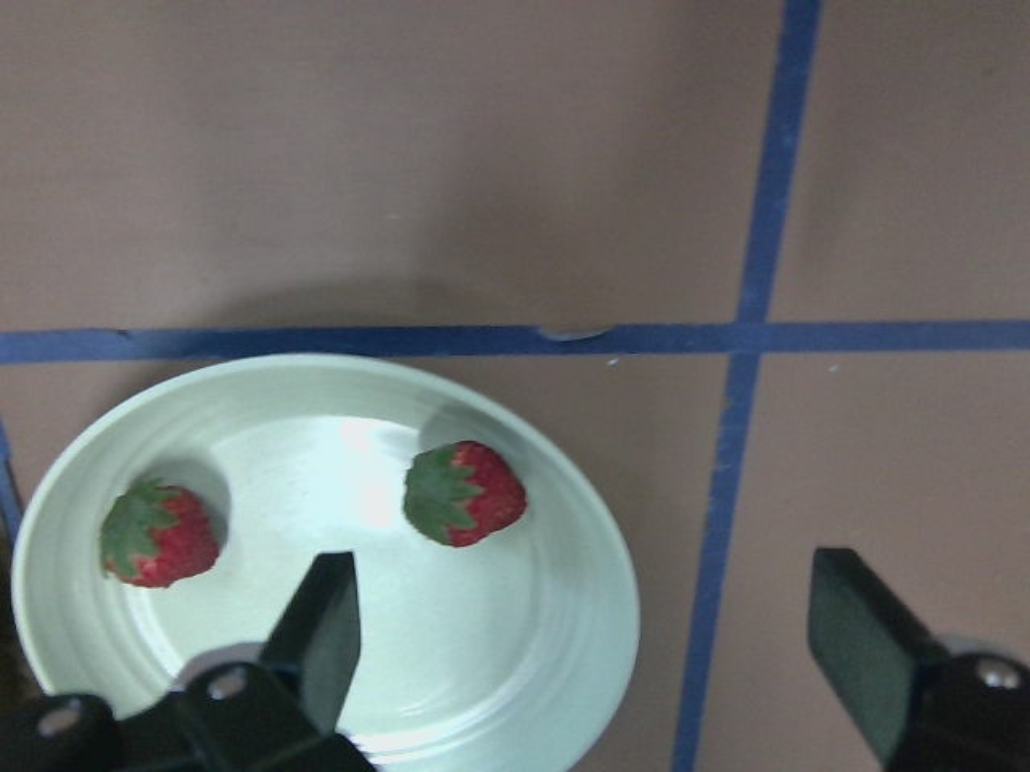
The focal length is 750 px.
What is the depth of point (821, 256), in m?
0.216
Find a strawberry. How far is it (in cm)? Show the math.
Position in the image: (462, 491)
Edges: (409, 518), (508, 467)
Apparent size = sqrt((508 - 409)^2 + (518 - 467)^2) = 111 px
Real size ≈ 3.2 cm
Distance from the camera = focal length * real size / apparent size = 750 * 3.2 / 111 = 21.6 cm
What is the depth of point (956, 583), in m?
0.269
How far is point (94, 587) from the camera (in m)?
0.244
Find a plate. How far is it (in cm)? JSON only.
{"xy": [499, 642], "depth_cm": 26.7}
